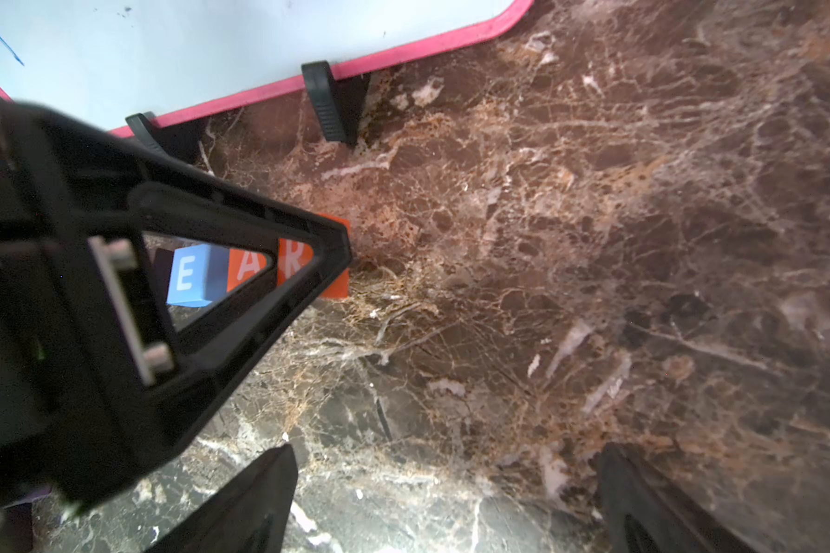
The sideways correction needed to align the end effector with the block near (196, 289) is 13.3 cm left.
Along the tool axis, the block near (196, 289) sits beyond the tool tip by 8.7 cm.
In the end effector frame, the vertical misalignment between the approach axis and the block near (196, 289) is 1.1 cm up.
